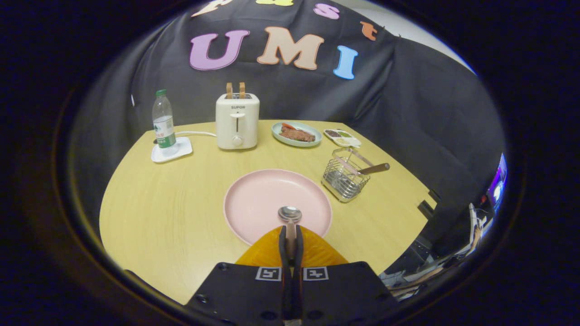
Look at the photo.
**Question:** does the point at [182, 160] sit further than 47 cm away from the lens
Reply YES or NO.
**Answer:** NO

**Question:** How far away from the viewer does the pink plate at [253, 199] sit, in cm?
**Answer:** approximately 28.1 cm

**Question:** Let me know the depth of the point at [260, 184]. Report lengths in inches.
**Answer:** approximately 12.4 in

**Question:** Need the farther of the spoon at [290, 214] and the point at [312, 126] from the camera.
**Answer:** the point at [312, 126]

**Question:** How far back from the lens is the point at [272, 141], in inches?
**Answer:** approximately 20.1 in

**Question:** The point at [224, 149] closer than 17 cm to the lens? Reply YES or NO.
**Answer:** NO

